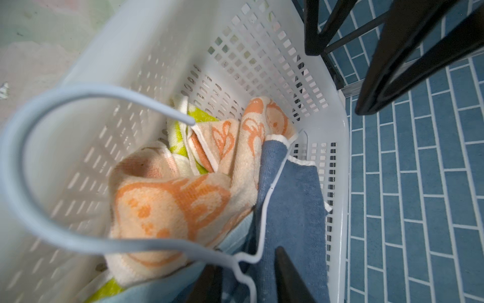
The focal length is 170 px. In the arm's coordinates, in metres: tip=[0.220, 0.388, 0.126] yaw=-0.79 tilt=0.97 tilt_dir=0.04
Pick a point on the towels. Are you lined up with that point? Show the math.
Towels: at (170, 204)
Going straight down, the gripper lands at: (218, 244)
Offset right in the picture ≈ -0.035 m
Offset up in the picture ≈ 0.025 m
Picture right, in the arm's axes = (cos(yaw), sin(yaw)) = (cos(-0.79), sin(-0.79)) = (0.704, -0.710)
Picture up, in the arm's axes = (-sin(yaw), cos(yaw)) = (0.710, 0.704)
Move = offset right · picture right + offset up · picture up = -0.035 · (0.704, -0.710) + 0.025 · (0.710, 0.704) = (-0.007, 0.042) m
Goal = tip + move = (0.220, 0.388) + (-0.007, 0.042) = (0.213, 0.430) m
Distance to move = √((-0.007)² + 0.042²) = 0.043 m
Lined up (within 0.02 m)? 0.043 ≥ 0.02, so no
